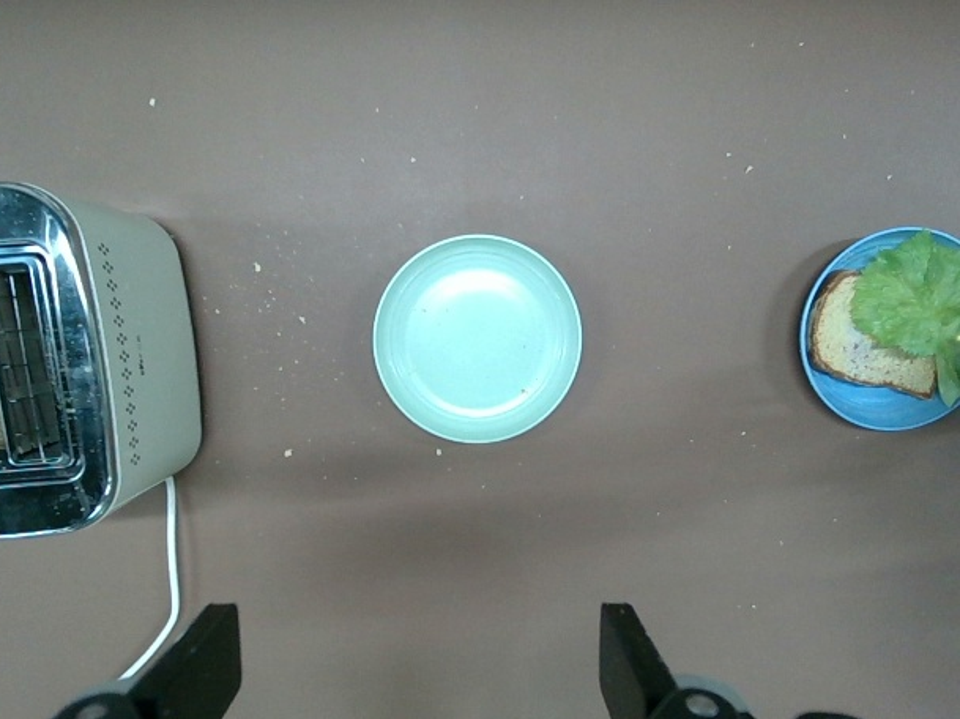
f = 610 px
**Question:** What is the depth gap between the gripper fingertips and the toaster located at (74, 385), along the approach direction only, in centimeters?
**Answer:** about 26.0 cm

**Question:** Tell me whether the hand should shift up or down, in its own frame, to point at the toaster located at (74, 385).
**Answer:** up

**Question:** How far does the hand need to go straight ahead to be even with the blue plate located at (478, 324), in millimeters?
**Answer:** about 441 mm

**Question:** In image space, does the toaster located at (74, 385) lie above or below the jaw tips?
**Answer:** above

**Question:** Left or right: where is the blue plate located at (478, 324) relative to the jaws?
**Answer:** right

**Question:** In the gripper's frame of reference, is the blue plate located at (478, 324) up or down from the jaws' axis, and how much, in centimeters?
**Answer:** 8.3 cm up

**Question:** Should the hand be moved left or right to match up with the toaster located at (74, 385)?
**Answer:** left

